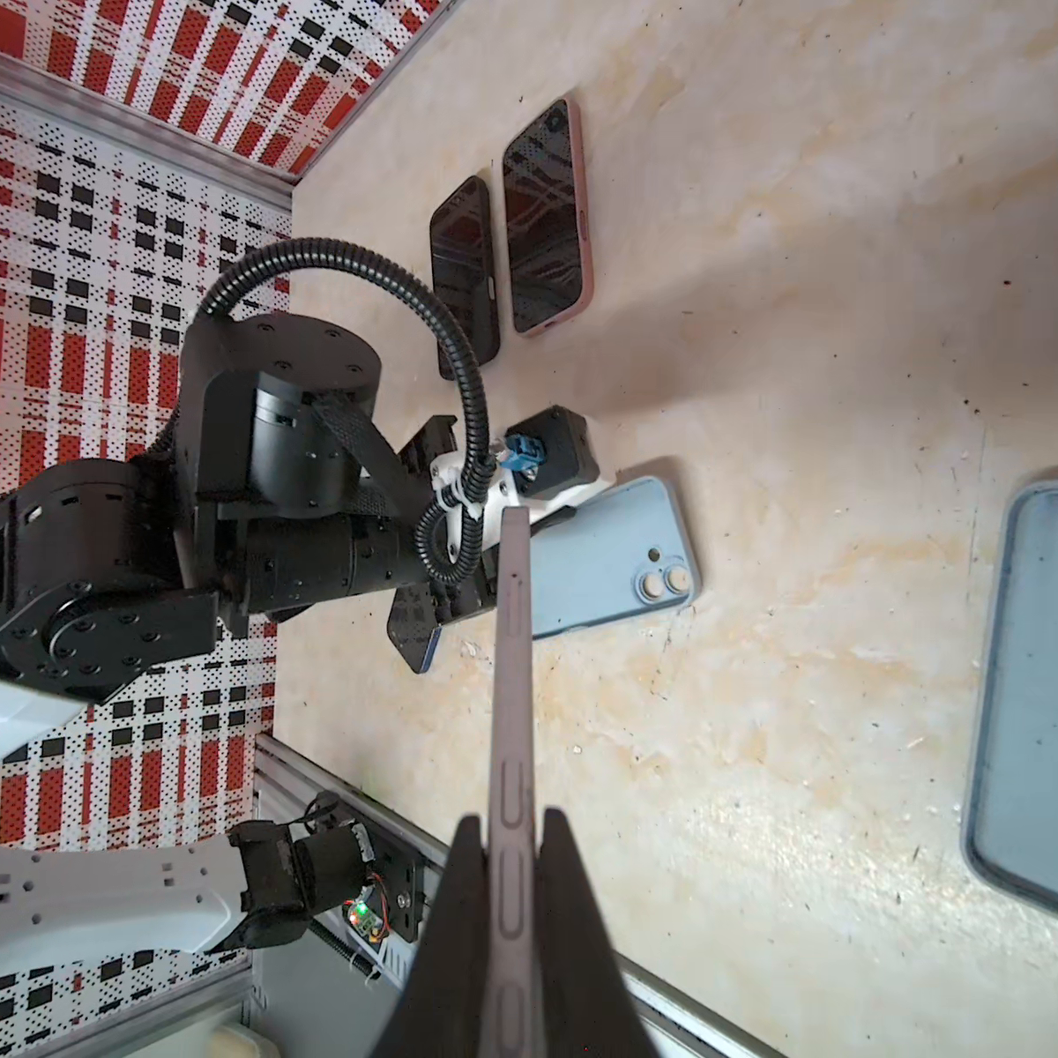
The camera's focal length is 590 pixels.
> Longest visible extent of the phone at 551,273, in millimetres?
152 millimetres
> How far is the phone at 551,273 from me, looking through this camera, in millimetres?
424 millimetres
